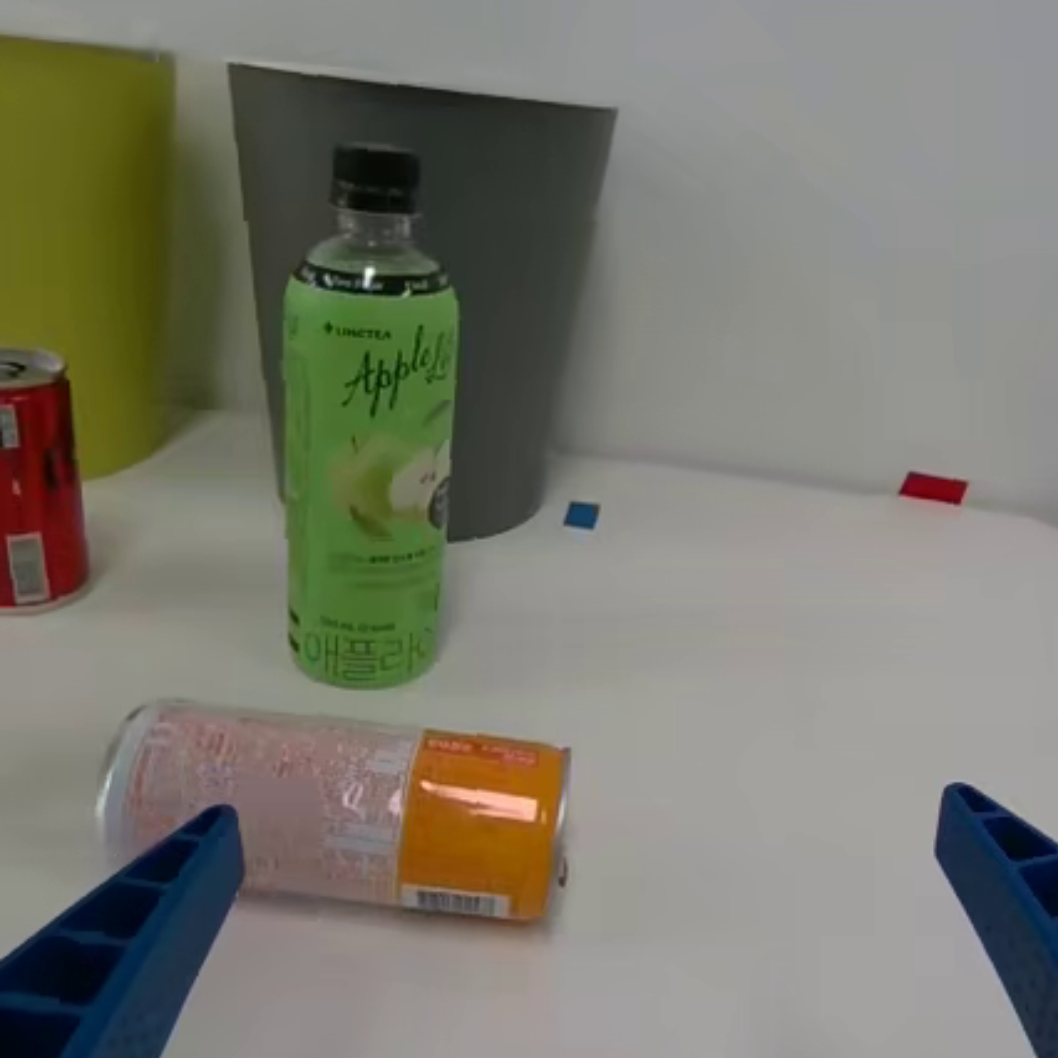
If you guide a person facing the camera toward the orange can at [311, 805] by clock directions, with 12 straight ahead, is it closer to 9 o'clock or 3 o'clock?

3 o'clock

If objects in the photo were listed from top to bottom, which of the short red can at [43, 547] or the green bottle at [371, 336] would come earlier?

The green bottle

Pulled directly away from the camera, would the short red can at [43, 547] lead the way ahead of the orange can at [311, 805]?

Yes

Assuming they are the same real size, which would fill more of this camera's frame, the short red can at [43, 547] or the orange can at [311, 805]?

The orange can

